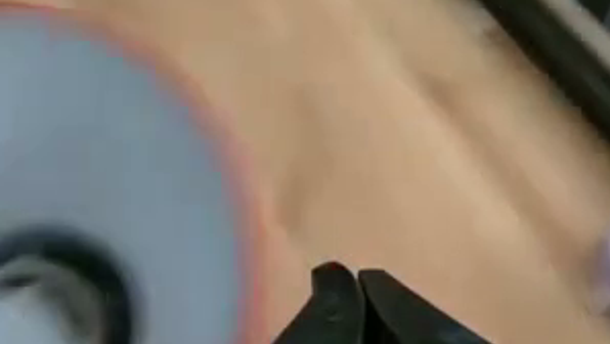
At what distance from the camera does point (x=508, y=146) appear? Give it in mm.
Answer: Point (x=508, y=146) sits about 293 millimeters away.
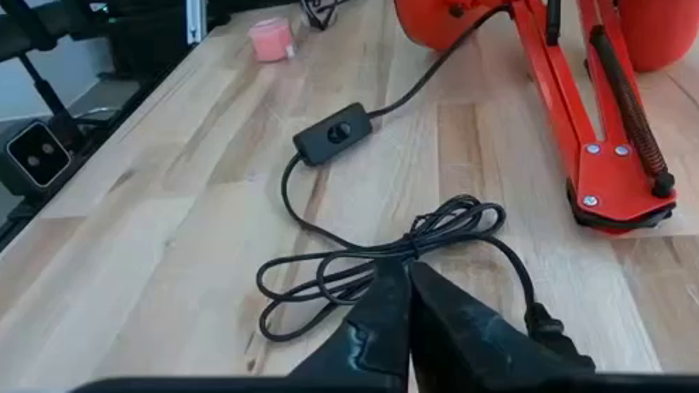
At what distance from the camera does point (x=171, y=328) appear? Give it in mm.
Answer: Point (x=171, y=328) sits about 253 millimeters away.
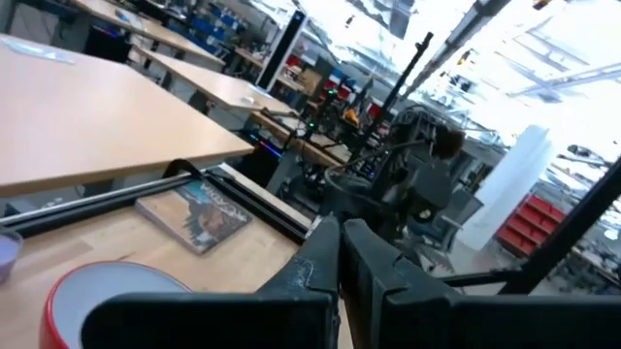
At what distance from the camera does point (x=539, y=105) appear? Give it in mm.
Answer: Point (x=539, y=105) sits about 4542 millimeters away.
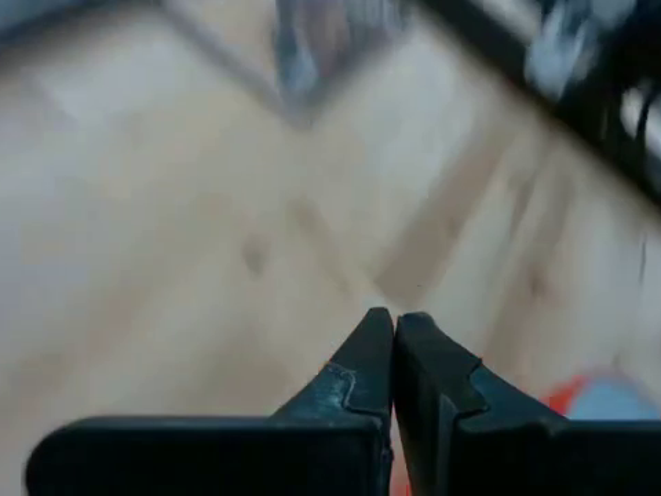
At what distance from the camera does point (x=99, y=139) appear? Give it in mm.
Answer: Point (x=99, y=139) sits about 297 millimeters away.
